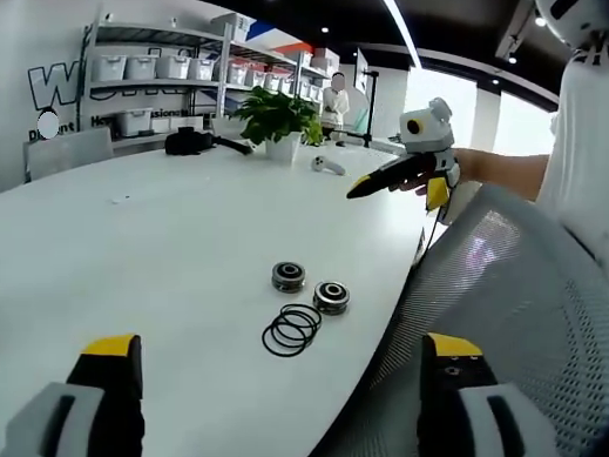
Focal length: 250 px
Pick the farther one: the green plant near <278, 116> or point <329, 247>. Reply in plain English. The green plant near <278, 116> is further.
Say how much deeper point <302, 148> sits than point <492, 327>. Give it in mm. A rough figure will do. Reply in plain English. About 1210 mm further away.
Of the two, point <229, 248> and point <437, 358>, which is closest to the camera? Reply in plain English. Point <437, 358> is nearer the lens.
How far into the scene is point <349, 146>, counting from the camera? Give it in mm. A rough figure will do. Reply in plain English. Roughly 1872 mm.
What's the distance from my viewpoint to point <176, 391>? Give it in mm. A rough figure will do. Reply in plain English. Maybe 153 mm.
